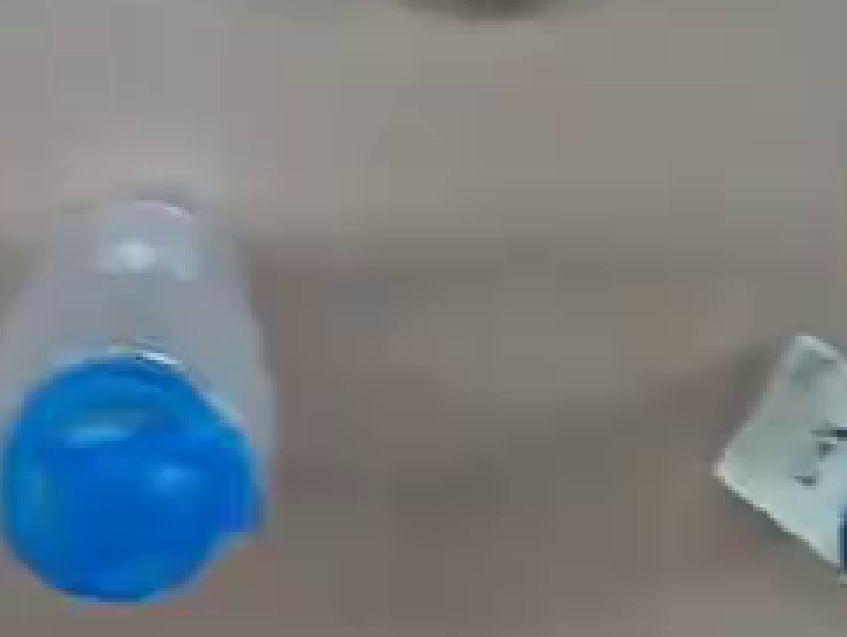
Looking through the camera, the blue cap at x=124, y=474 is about 0.332 metres away.
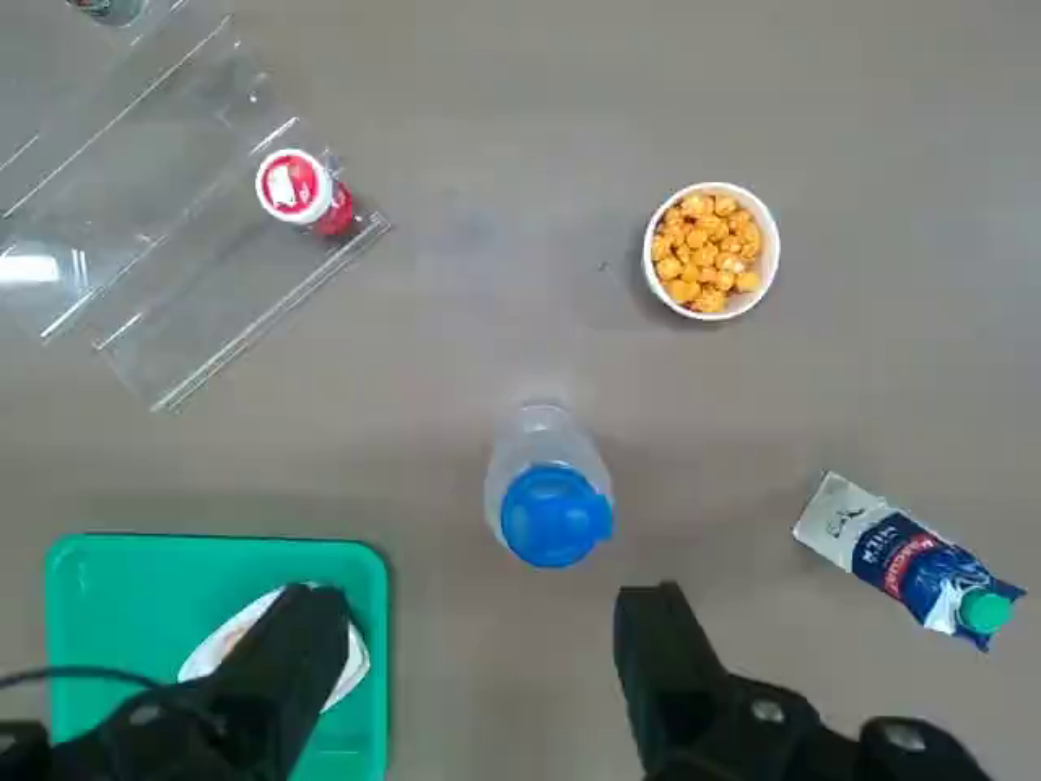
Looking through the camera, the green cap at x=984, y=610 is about 0.436 metres away.
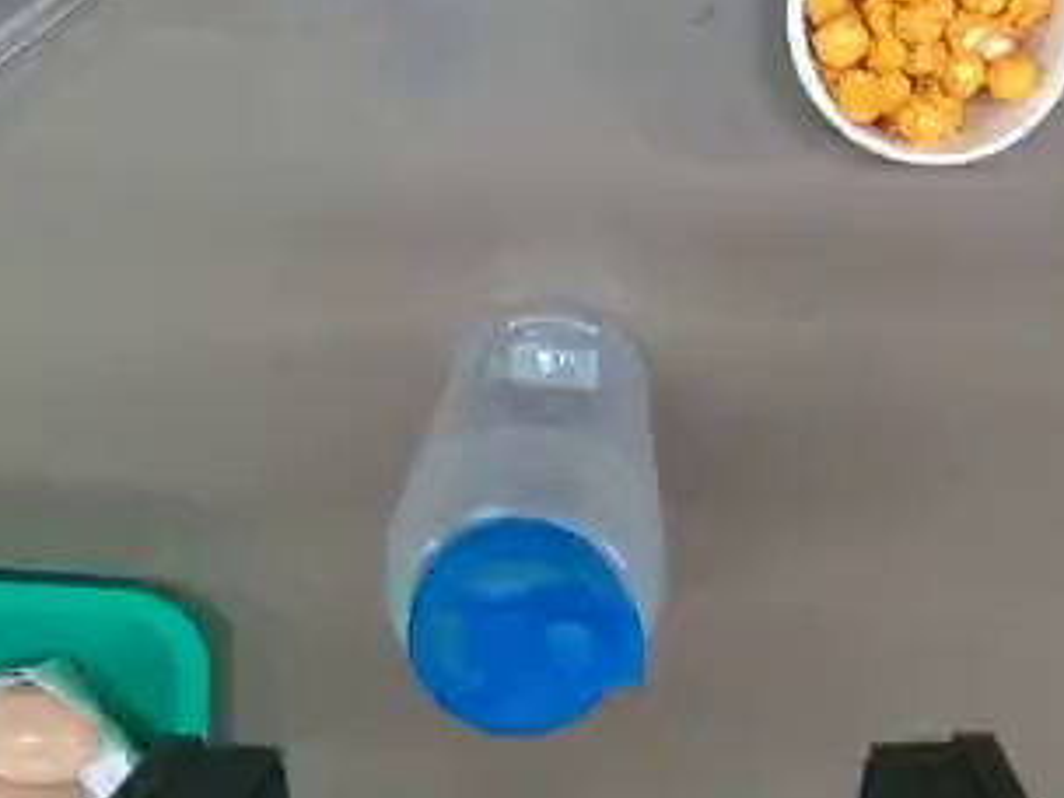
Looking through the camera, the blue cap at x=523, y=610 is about 0.369 metres away.
